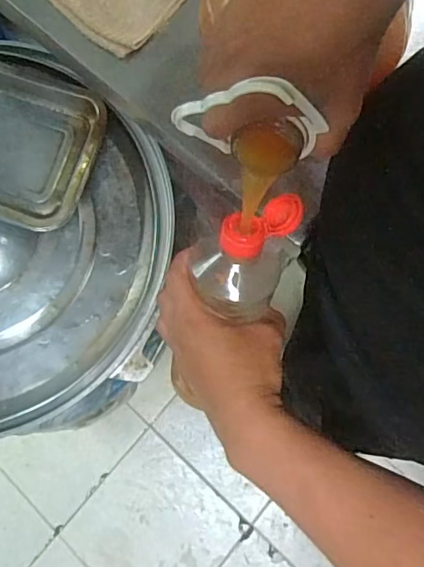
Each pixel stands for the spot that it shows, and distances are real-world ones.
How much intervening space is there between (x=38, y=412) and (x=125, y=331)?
12.4cm

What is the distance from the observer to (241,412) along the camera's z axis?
0.369 meters

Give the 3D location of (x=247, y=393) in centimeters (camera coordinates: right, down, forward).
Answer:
(2.4, 7.6, 37.7)

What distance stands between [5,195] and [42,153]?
0.226 ft

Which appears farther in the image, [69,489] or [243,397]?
[69,489]

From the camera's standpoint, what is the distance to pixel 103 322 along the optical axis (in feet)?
2.015

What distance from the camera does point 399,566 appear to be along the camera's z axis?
0.993 feet

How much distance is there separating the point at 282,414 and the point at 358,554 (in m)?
0.088

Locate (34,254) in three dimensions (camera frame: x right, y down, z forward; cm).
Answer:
(-21.8, -3.5, 62.1)

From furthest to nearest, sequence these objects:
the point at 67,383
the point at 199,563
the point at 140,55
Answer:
the point at 199,563 → the point at 67,383 → the point at 140,55

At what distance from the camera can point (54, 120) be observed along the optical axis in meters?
0.624

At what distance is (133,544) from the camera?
3.775 feet

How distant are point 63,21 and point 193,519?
102.1 cm

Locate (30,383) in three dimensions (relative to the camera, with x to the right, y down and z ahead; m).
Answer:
(-0.205, 0.112, 0.590)

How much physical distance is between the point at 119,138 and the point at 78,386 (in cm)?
30.3

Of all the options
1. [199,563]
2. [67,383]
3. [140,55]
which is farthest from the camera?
[199,563]

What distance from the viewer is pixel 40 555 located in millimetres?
1131

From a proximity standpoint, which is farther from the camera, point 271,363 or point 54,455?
point 54,455

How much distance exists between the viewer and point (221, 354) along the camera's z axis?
0.396m

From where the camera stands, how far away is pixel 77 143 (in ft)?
2.016

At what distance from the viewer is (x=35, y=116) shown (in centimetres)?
62.2

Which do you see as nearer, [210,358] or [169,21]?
[210,358]

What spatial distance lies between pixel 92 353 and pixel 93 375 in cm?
3.9
